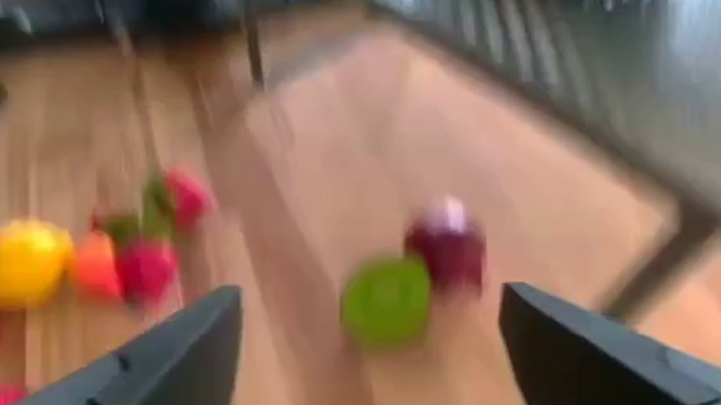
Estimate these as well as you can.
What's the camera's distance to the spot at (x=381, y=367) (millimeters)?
279 millimeters
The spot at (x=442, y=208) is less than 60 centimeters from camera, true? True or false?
True
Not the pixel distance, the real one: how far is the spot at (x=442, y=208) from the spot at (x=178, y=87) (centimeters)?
23.1 centimeters
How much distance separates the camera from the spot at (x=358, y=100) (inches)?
16.2 inches
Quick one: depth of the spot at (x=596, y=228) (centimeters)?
35.0 centimeters
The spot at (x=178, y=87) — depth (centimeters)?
40.6 centimeters
